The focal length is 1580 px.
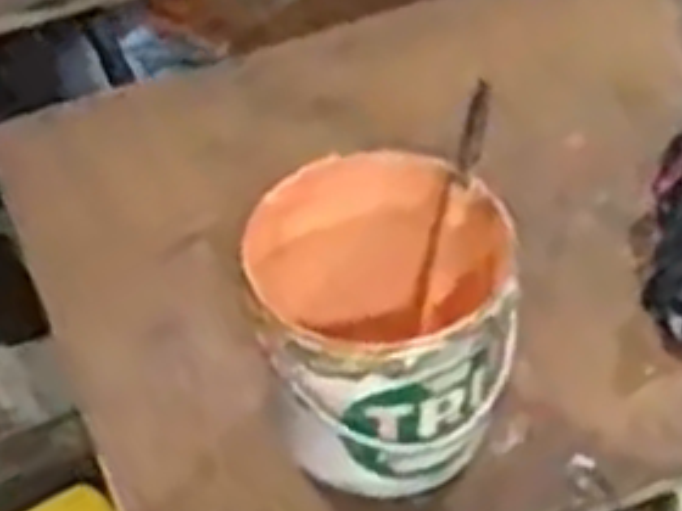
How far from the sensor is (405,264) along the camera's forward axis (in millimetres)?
807

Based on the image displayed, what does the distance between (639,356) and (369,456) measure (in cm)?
17.7

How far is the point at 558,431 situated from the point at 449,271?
11.2 centimetres

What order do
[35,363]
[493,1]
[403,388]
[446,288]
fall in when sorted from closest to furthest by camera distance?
[403,388] < [446,288] < [35,363] < [493,1]

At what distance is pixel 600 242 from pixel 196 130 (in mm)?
264

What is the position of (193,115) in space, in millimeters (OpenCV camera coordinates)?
(-94, -89, 1004)

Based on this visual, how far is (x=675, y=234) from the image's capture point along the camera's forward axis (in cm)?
87.5

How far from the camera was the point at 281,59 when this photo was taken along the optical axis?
1050 millimetres

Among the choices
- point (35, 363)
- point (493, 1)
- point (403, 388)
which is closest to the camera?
point (403, 388)

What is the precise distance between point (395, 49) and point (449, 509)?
0.347 metres

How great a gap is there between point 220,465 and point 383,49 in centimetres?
34.5

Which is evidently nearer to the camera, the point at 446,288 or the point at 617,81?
the point at 446,288

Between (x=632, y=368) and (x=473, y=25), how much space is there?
0.860ft

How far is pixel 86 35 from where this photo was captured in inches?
87.63

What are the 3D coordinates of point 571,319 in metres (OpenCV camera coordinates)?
(0.123, 0.035, 0.853)

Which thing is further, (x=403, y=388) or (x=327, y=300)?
(x=327, y=300)

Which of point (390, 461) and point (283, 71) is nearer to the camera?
point (390, 461)

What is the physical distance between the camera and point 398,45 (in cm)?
102.1

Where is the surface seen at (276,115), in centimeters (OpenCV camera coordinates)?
(-4.1, -9.0, 101.4)

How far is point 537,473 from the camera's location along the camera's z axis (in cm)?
80.0

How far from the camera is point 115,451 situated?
2.695 feet

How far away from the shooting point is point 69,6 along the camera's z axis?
44.05 inches

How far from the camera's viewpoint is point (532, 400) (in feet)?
2.737
